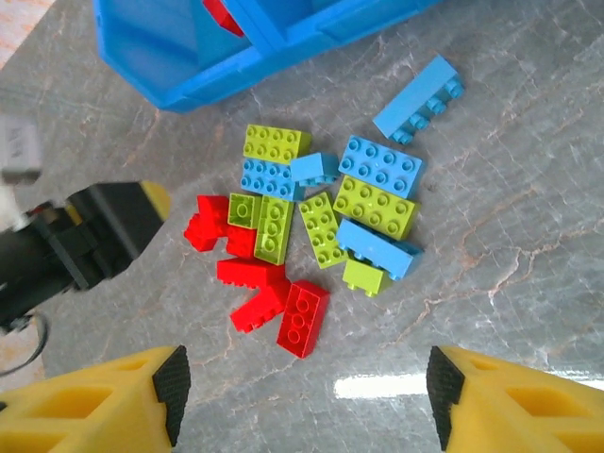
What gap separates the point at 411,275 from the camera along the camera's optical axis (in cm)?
30.1

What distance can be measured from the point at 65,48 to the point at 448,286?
0.657 metres

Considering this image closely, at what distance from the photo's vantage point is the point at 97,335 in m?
0.563

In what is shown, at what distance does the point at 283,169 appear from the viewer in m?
0.339

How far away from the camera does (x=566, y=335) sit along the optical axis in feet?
0.807

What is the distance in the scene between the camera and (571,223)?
9.53 inches

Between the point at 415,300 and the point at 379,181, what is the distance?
0.332 ft

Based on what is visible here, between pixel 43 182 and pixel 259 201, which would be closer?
pixel 259 201

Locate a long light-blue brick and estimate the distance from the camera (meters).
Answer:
[420, 99], 0.261 meters

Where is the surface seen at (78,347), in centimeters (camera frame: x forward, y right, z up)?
(59.7, -37.1, -20.3)

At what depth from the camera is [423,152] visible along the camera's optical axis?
11.48 inches

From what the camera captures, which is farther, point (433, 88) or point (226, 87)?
point (226, 87)

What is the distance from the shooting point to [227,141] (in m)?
0.401

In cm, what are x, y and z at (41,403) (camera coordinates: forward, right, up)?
(6.3, -4.6, -3.1)

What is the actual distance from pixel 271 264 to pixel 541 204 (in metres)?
0.228

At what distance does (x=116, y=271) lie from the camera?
258mm

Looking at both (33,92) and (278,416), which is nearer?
(278,416)

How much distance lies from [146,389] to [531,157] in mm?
272
